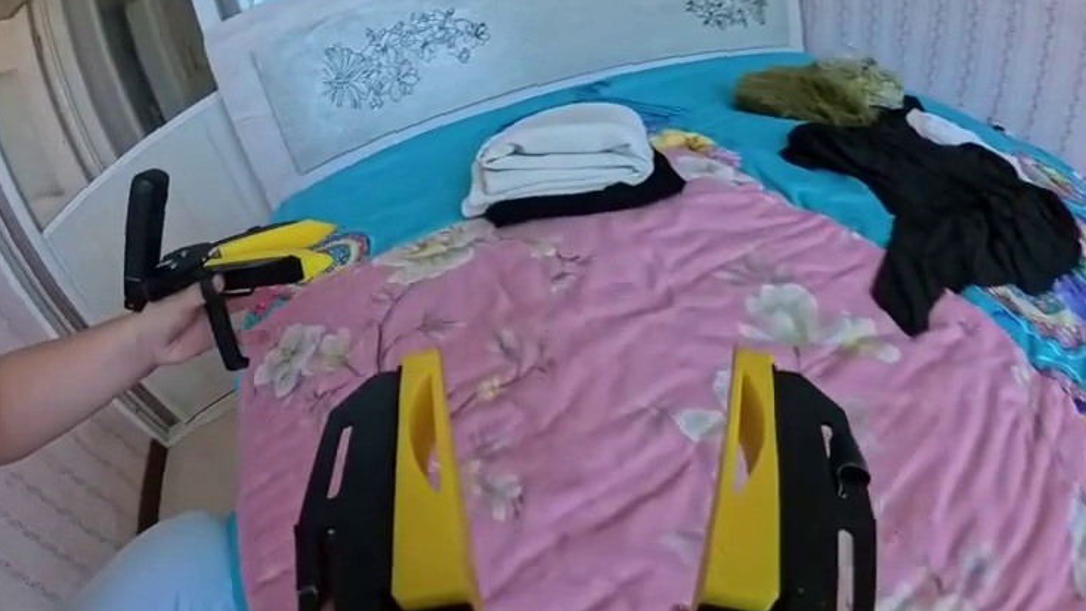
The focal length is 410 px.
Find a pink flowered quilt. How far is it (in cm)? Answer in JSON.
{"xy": [578, 338], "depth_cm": 40.1}
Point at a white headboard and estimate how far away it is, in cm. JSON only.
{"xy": [336, 71], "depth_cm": 72.0}
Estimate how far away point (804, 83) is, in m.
0.78
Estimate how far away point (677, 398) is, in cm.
34.9
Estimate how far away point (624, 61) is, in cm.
101.2
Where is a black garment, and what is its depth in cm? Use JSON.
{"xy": [661, 184], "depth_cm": 55.8}
